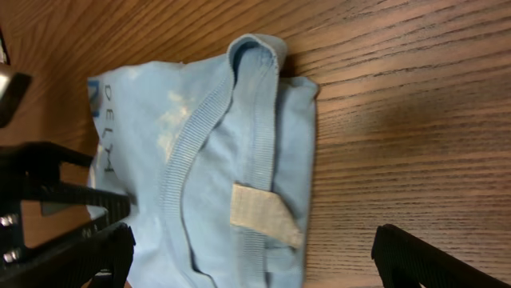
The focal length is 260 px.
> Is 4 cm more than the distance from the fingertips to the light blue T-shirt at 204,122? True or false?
false
